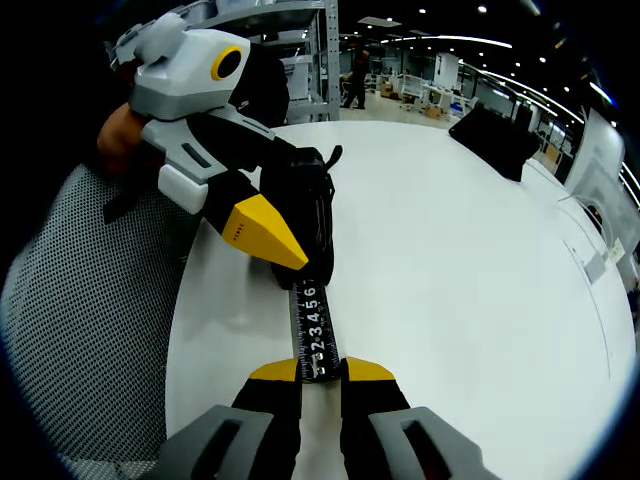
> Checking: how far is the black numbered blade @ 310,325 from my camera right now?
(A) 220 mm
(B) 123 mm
(B) 123 mm
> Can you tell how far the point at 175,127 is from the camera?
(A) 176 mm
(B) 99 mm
(B) 99 mm
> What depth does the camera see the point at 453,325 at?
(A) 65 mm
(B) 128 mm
(B) 128 mm
